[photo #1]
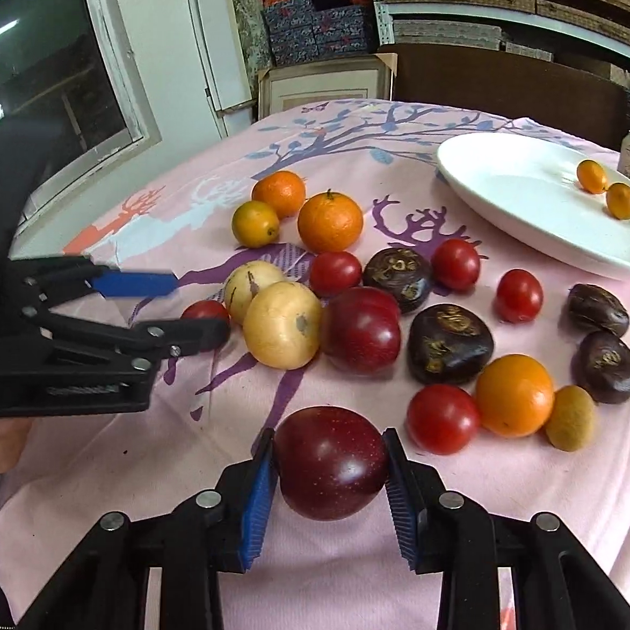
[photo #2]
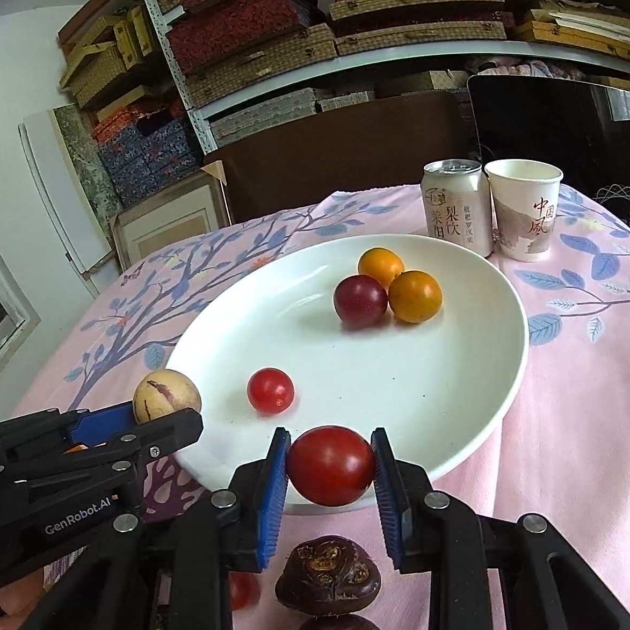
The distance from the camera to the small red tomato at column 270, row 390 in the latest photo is 19.5 centimeters.
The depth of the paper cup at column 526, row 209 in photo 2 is 21.9 centimeters.
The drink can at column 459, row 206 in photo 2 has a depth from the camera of 24.3 centimeters.
